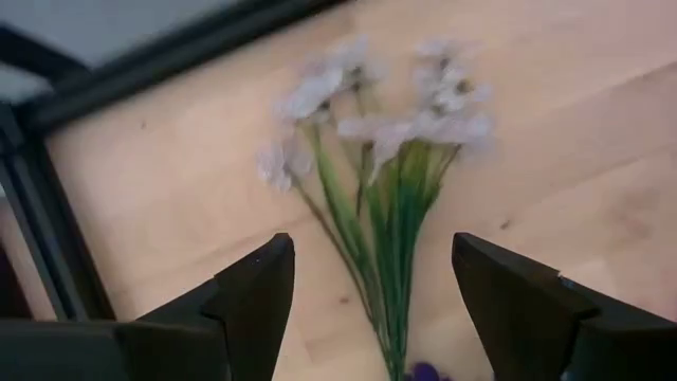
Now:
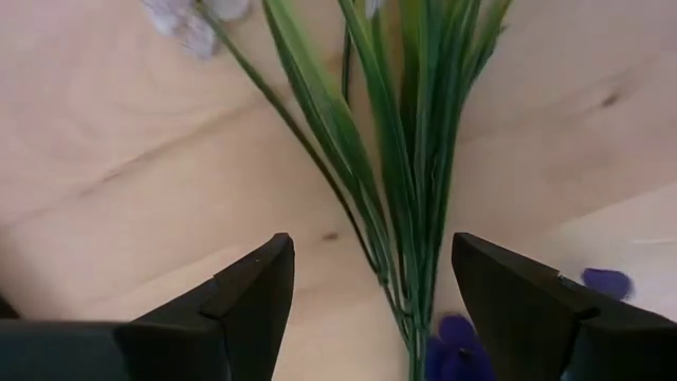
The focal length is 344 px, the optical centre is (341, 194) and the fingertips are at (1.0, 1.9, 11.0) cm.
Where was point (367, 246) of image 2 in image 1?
[367, 305]
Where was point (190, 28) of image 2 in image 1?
[280, 176]
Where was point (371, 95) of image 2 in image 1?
[371, 217]
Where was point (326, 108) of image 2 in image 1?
[347, 221]
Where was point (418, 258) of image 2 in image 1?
[396, 309]
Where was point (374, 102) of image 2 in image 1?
[373, 220]
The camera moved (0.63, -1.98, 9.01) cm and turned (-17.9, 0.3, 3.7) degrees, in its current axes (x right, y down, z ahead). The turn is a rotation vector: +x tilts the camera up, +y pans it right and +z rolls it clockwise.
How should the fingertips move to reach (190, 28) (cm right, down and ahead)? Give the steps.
In image 1: (280, 176)
Lens distortion: small
Without the rotation = (280, 176) rotated by (17.9, -0.3, -3.7) degrees = (269, 67)
Disparity in x = 269 - 190 = 79 px
Pixels from centre = 269 - 341 = -72 px
Depth = (focal length * move right - pixels from centre * move ahead) / disparity = (344 * 0.63 - (-72) * 9.01) / 79 = (216.72 - (-648.72)) / 79 = 865.44 / 79 = 11.0 cm
Right of the camera = (x - centre x) * depth / focal length = (190 - 341) * 11.0 / 344 = -4.8 cm
Down from the camera = (y - centre y) * depth / focal length = (28 - 194) * 11.0 / 344 = -5.3 cm
Offset = (right, down, depth) - fingertips = (-4.8, -5.3, 11.0) - (1.0, 1.9, 11.0) = (-5.8, -7.2, 0.0) cm
Between the fingers? no
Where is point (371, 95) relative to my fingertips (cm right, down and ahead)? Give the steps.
In image 1: (371, 217)
Lens distortion: small, but the parallax is too slight for a reliable depth
Estimated depth ~ 11.4 cm
Right of the camera = (x - centre x) * depth / focal length = (371 - 341) * 11.4 / 344 = 1.0 cm
Down from the camera = (y - centre y) * depth / focal length = (95 - 194) * 11.4 / 344 = -3.3 cm
Offset = (right, down, depth) - fingertips = (1.0, -3.3, 11.4) - (1.0, 1.9, 11.0) = (0.0, -5.2, 0.4) cm
Between the fingers? no
